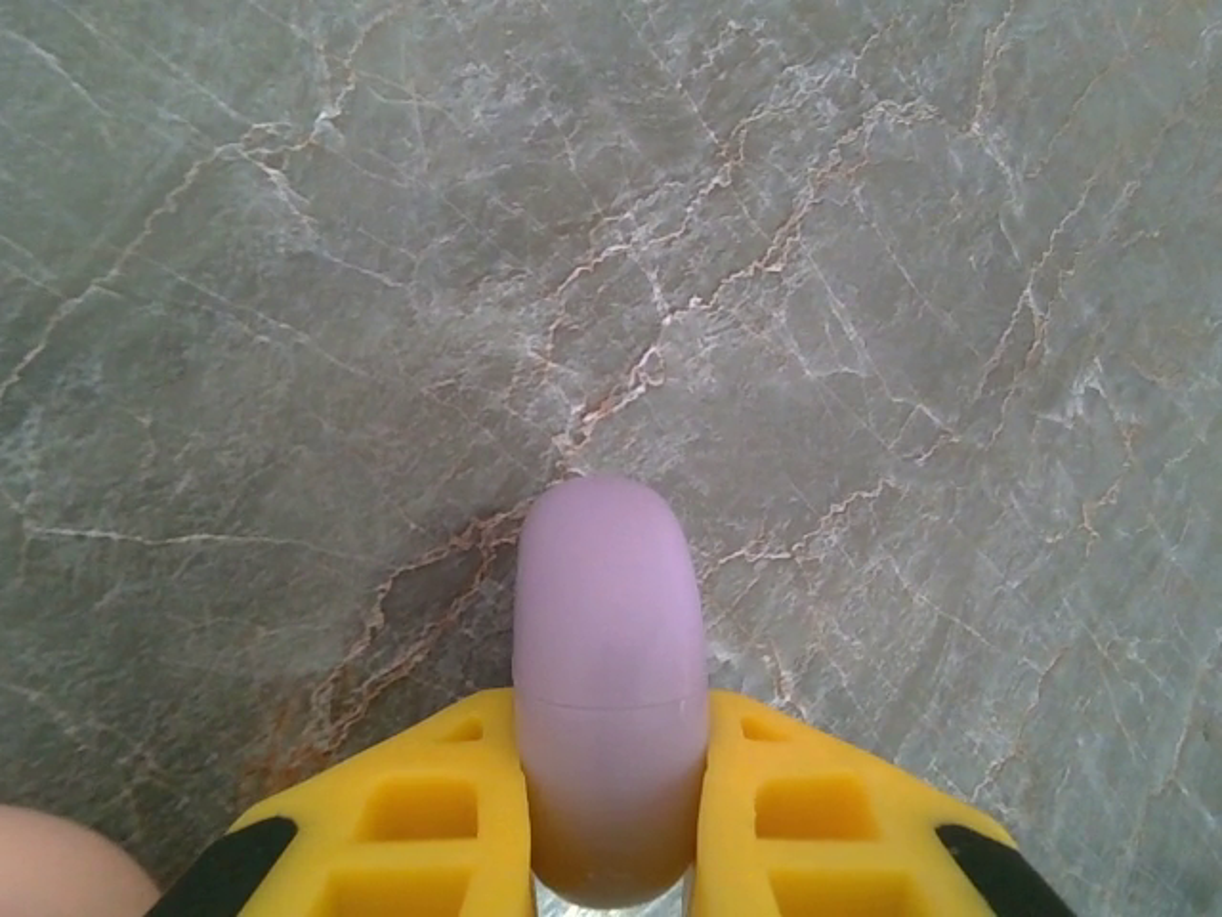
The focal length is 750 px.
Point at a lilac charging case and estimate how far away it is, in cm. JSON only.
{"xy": [608, 669], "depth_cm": 6.9}
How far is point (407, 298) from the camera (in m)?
0.112
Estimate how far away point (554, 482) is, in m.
0.120
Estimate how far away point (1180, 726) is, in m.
0.202
